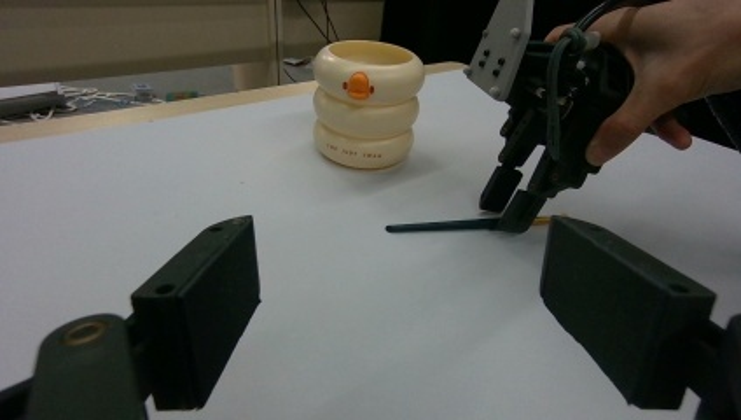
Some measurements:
* **camera range to the cup:** 311 millimeters
* **the cup width across:** 98 millimeters
